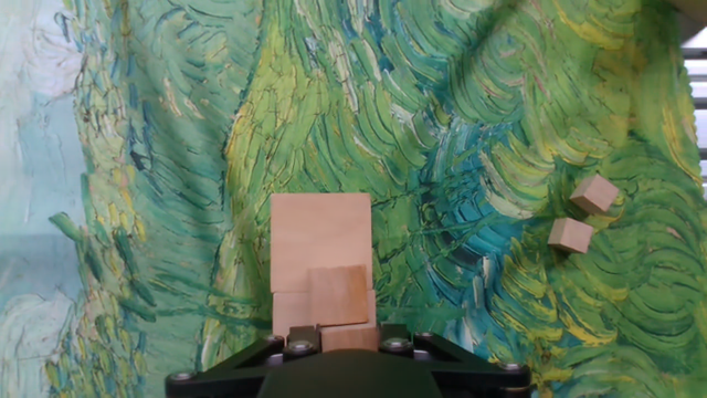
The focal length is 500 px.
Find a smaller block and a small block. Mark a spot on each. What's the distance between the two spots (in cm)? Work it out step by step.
Smaller block: at (570, 236), depth ~ 35.4 cm
Small block: at (291, 303), depth ~ 29.3 cm
Offset in the image plane ~ 19.3 cm
Depth offset = 35.4 - 29.3 = 6.1 cm
Straight-line distance = sqrt(offset in the image plane**2 + depth offset**2) = sqrt(19.3**2 + 6.1**2) = 20.2 cm
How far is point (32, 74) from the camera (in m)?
0.351
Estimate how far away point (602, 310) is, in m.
0.366
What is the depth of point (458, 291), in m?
0.359
